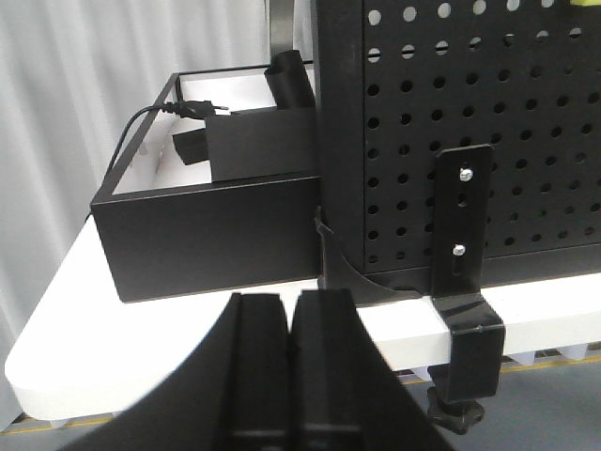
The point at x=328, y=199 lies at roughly 24.7cm from the camera.
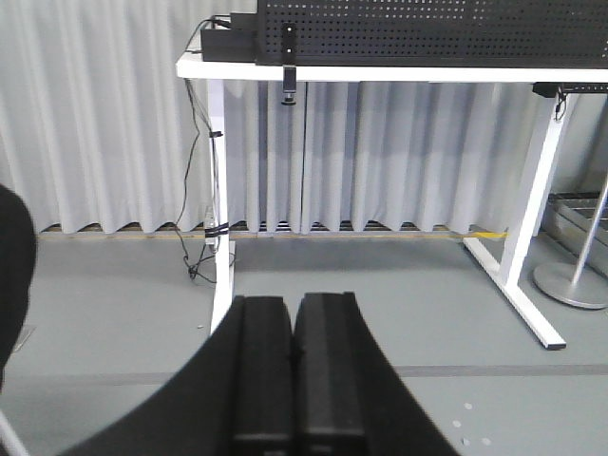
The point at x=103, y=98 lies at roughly 177.8cm from the camera.
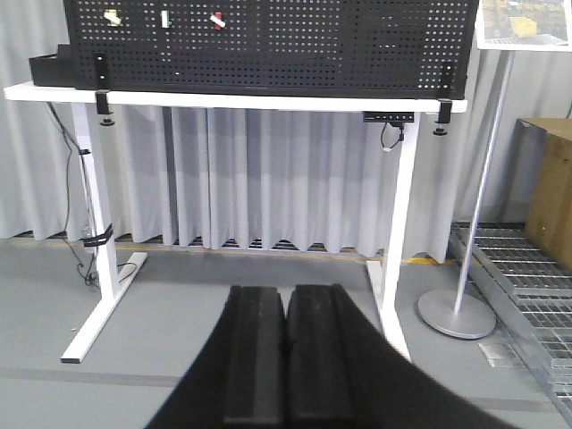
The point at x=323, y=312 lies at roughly 10.1cm from the camera.
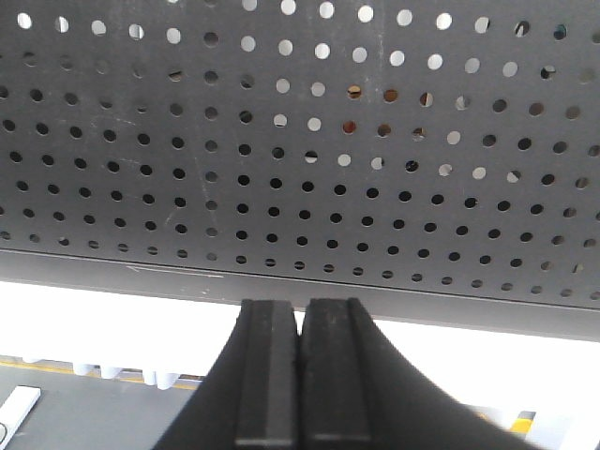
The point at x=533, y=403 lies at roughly 25.1cm from the camera.
